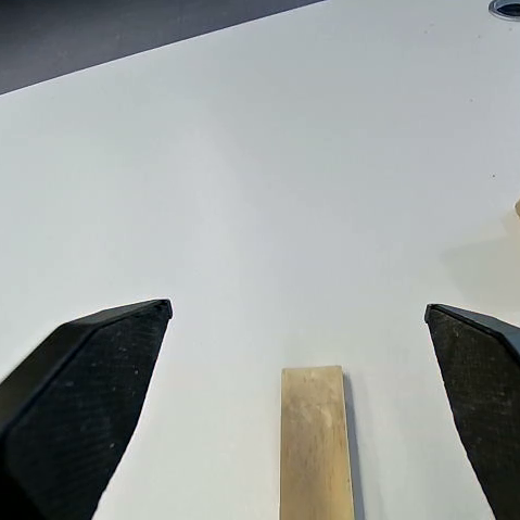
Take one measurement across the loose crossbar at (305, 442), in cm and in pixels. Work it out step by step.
Physical size ≈ 2.5 cm
Endpoints: (281, 442), (347, 442)
Size in the image = 347 − 281 = 66 px
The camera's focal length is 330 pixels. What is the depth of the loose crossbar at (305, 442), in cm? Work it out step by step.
Distance = focal length × physical size / size in the image = 330 × 2.5 / 66 = 12.5 cm
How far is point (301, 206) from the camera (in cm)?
20.4
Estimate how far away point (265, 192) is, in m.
0.22
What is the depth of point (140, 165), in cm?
25.5
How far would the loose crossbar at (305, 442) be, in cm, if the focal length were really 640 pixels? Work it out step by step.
Distance = focal length × physical size / size in the image = 640 × 2.5 / 66 = 24.2 cm
